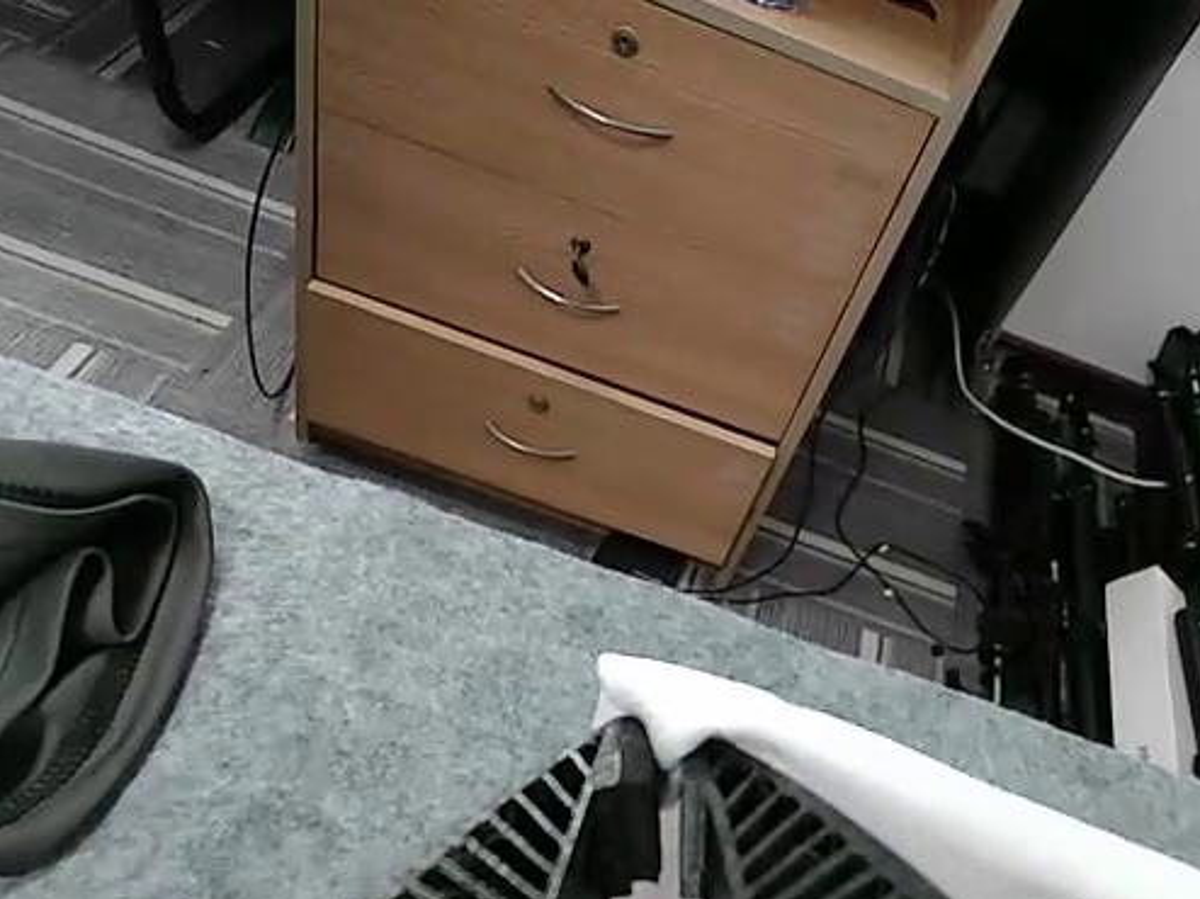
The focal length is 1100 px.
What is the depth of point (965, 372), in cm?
161.0
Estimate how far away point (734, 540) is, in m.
1.185
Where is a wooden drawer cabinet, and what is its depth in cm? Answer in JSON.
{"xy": [567, 244], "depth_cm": 96.3}
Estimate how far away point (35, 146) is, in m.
1.327
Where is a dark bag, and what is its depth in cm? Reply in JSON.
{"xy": [57, 632], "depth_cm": 25.4}
